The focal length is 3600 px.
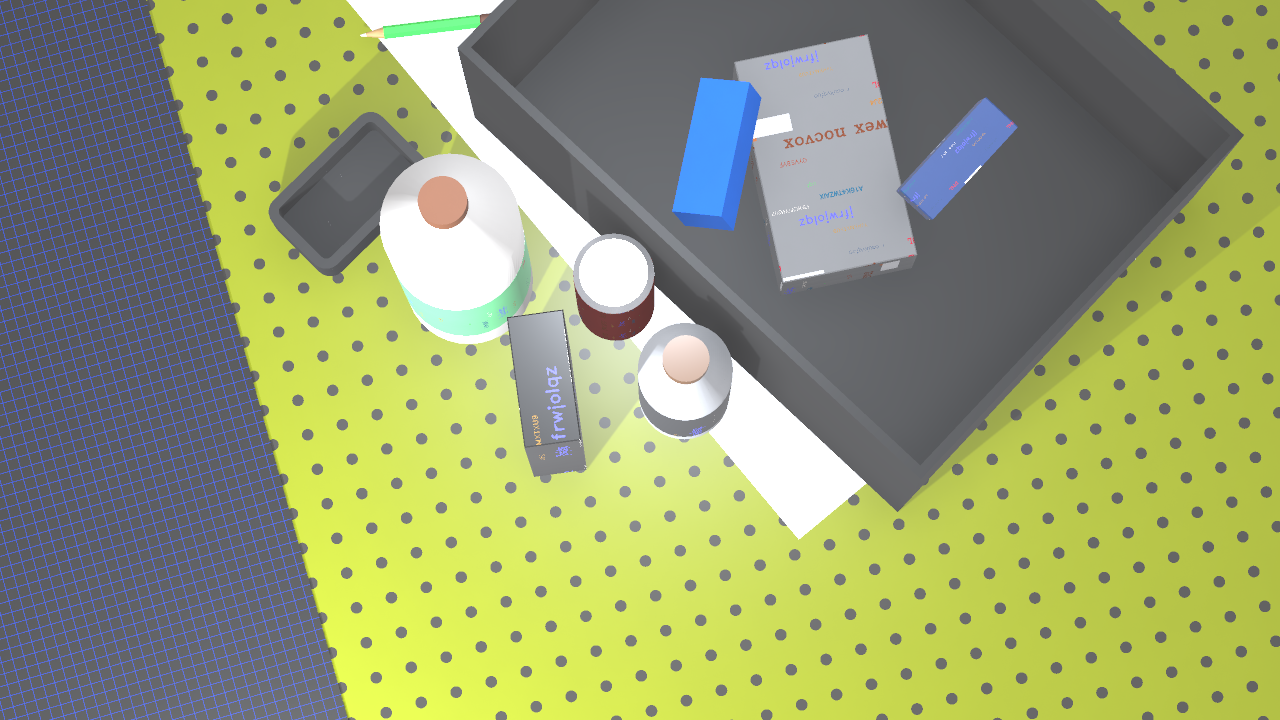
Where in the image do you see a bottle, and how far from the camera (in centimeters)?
(457,247), 221.3 centimeters

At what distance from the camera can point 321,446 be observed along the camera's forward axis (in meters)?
2.47

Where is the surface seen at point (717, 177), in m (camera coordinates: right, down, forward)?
(0.052, -0.122, 2.399)

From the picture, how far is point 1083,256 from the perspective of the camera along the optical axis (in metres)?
2.48

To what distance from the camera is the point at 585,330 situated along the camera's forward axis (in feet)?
8.13

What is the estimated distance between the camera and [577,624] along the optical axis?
2.45 m

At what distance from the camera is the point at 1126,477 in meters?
2.46

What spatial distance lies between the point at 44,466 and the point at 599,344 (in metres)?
0.85

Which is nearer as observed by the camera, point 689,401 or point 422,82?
point 689,401

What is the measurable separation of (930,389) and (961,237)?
10.8 cm

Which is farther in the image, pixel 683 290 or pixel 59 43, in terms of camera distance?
pixel 59 43

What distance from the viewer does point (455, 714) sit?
2445mm

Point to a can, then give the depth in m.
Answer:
(614, 286), 2.348 m

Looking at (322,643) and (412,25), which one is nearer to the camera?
(412,25)

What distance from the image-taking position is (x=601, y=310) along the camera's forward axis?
7.707 feet

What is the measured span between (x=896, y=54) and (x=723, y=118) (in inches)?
6.31

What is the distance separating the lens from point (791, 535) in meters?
2.46

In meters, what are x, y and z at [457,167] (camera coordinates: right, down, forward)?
(-0.113, -0.119, 2.234)

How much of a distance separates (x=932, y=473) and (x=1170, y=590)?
0.615 feet
